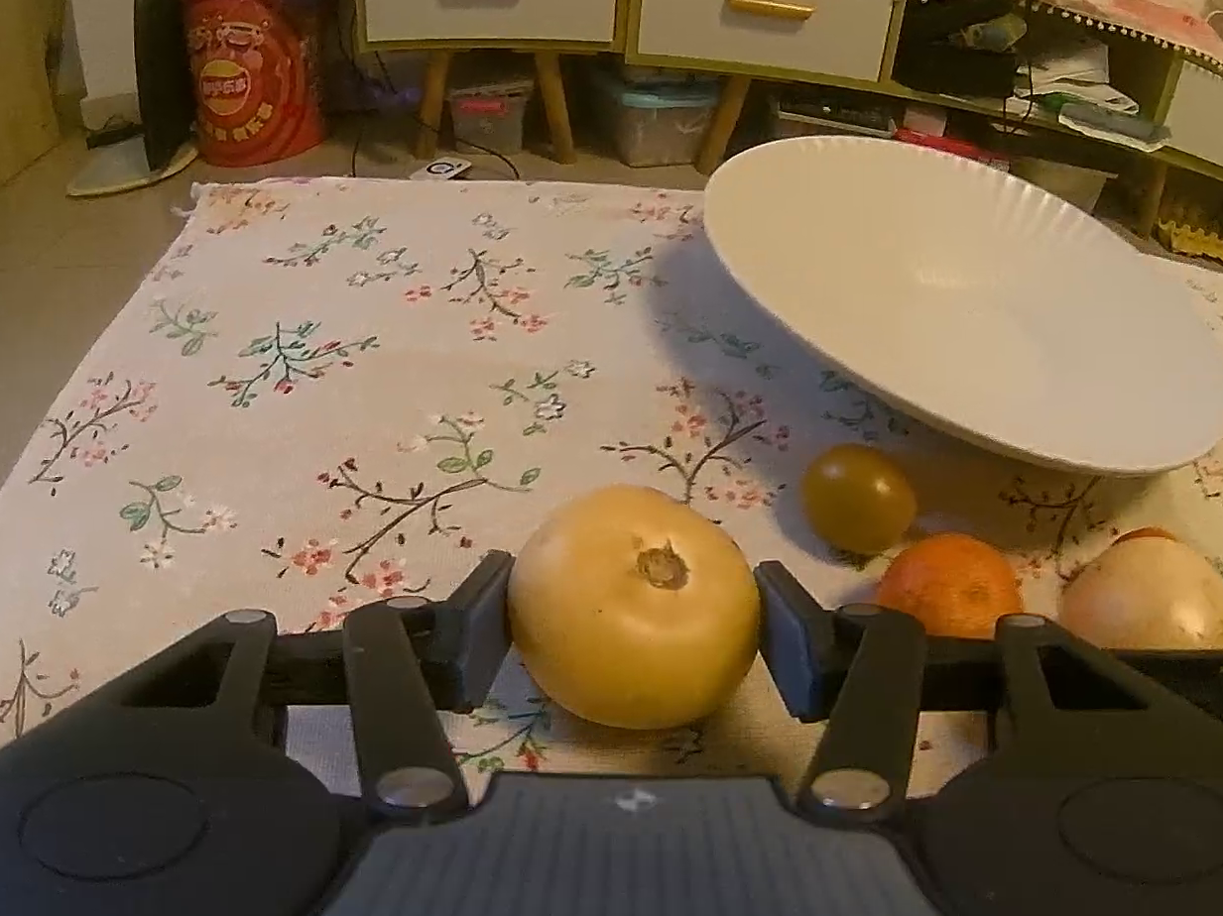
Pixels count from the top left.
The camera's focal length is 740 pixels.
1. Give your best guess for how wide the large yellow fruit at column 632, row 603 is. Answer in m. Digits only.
0.047
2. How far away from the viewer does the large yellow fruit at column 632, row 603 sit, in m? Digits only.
0.125
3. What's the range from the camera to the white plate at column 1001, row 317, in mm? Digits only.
279
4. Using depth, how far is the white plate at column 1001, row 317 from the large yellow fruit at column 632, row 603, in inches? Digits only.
8.9
